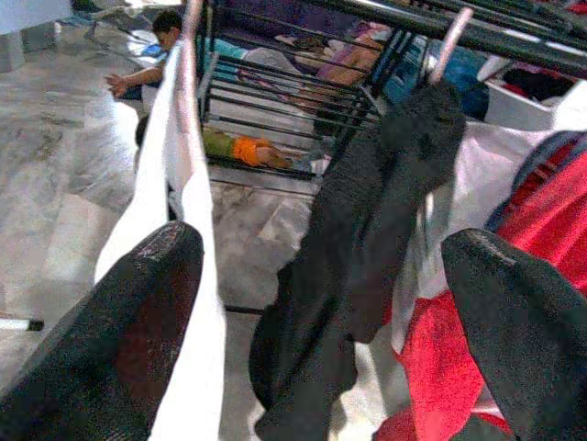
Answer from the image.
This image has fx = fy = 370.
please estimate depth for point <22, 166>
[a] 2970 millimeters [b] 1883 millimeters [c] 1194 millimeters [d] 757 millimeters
[c]
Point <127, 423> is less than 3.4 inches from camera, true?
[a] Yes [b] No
[a]
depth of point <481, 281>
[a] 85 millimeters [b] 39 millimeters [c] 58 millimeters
[a]
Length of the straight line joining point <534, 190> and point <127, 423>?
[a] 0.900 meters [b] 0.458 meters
[b]
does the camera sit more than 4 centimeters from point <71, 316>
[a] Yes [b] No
[a]
